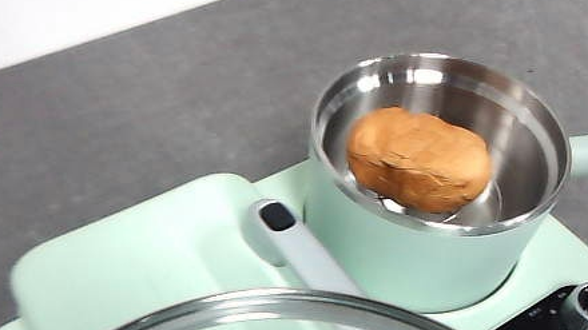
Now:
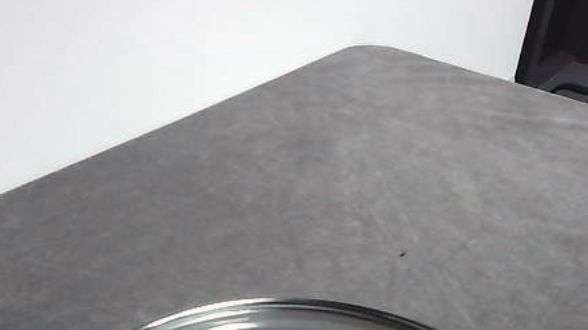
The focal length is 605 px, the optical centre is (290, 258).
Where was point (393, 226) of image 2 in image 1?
[530, 51]
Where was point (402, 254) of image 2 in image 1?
[530, 70]
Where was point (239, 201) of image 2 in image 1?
[422, 15]
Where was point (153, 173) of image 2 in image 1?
out of view
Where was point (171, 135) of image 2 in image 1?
out of view
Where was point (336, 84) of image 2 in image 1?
out of view
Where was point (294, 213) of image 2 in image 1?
[460, 30]
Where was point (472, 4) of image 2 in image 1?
out of view
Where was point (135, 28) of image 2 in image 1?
out of view
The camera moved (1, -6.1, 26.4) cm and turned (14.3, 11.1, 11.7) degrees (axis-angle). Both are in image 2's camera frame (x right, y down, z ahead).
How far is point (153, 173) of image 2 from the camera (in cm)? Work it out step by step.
Match in image 1: out of view, so can't triangulate
Depth by eye ~ 53.4 cm
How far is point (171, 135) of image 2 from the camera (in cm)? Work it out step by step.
Match in image 1: out of view, so can't triangulate
Depth by eye ~ 59.2 cm
